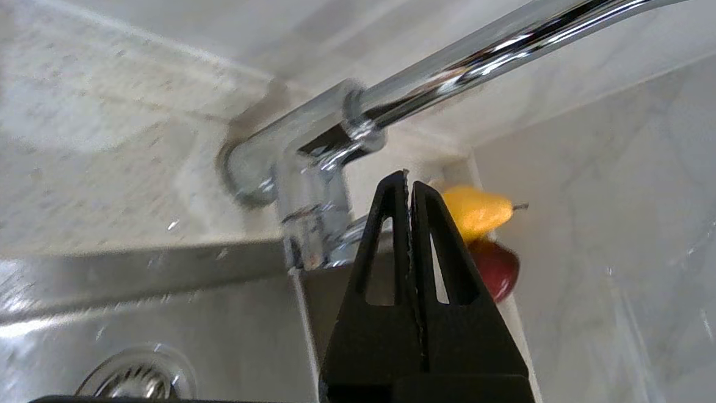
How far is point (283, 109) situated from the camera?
0.31m

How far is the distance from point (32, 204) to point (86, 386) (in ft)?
0.85

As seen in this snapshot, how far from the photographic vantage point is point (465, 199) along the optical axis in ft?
1.77

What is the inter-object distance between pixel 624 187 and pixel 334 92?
41.8 cm

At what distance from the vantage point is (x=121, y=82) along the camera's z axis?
0.754 feet

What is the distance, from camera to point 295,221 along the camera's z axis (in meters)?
0.27

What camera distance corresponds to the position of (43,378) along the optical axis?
34.4 centimetres

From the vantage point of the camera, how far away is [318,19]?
0.23 meters

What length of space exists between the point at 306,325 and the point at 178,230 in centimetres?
38.1

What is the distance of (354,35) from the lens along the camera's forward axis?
0.844 feet

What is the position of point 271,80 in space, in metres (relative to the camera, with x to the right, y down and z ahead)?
(-0.062, -0.088, 0.287)

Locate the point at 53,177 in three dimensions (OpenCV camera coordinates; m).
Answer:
(-0.156, -0.012, 0.203)

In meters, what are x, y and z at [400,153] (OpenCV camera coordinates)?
(0.055, -0.062, 0.511)

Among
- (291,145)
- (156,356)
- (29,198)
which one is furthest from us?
(156,356)

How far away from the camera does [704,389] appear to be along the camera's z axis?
429 mm

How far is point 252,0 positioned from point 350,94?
79 millimetres

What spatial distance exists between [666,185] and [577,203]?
0.324ft

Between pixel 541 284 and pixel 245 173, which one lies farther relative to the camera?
pixel 541 284

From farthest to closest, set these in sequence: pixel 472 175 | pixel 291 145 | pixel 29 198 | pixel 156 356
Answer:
pixel 472 175
pixel 156 356
pixel 291 145
pixel 29 198

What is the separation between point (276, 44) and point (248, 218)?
12.4cm

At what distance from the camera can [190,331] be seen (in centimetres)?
45.5

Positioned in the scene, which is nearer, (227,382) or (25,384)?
(25,384)

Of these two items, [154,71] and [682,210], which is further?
[682,210]
